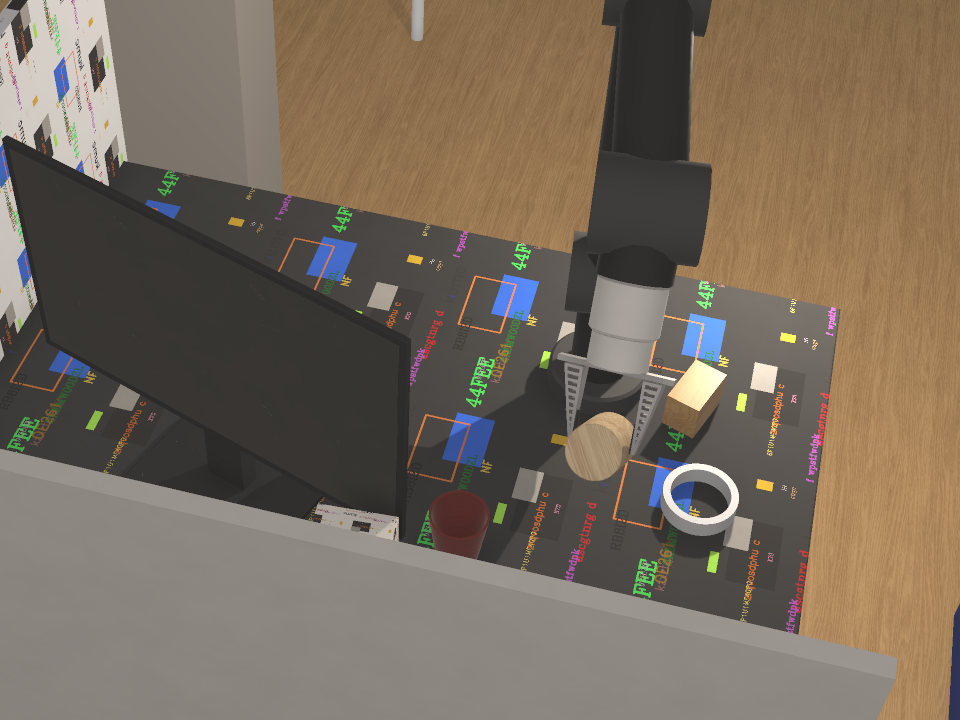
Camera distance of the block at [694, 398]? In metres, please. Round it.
2.1 m.
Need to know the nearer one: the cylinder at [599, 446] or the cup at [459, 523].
The cylinder.
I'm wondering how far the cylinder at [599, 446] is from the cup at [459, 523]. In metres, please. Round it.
0.4 m.
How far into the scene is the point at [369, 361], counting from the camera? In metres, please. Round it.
1.6 m.
